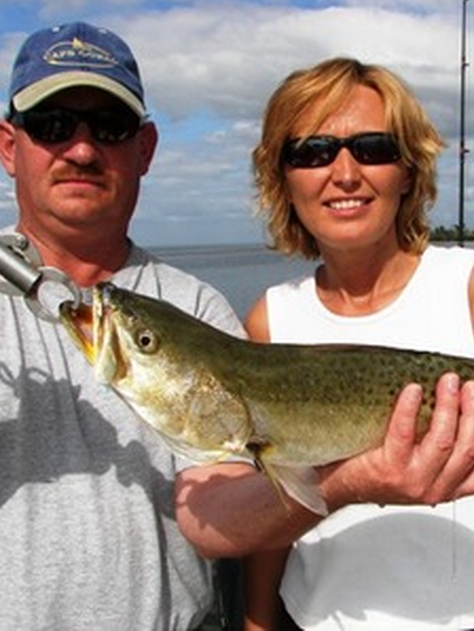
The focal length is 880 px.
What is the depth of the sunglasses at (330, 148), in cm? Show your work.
Endpoints: (281, 153), (399, 147)
Physical size ≈ 15.1 cm
Size in the image = √((399 - 281)² + (153 - 147)²) = 118 px
Distance = focal length × physical size / size in the image = 880 × 15.1 / 118 = 112.6 cm
